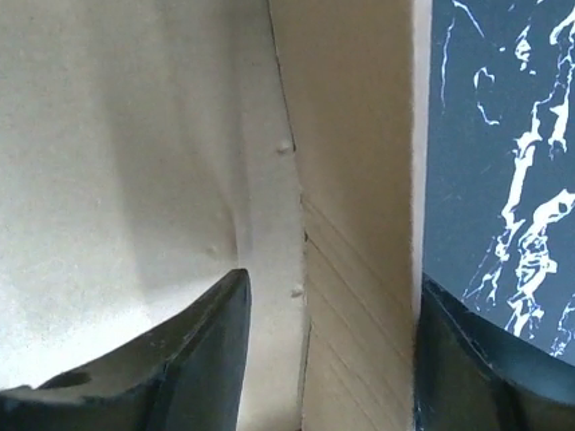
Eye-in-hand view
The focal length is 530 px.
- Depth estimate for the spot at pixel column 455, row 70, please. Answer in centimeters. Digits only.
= 16.0
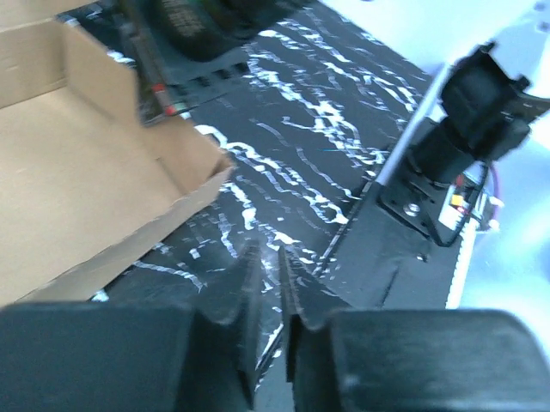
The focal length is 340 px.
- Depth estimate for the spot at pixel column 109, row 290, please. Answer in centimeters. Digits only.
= 23.6
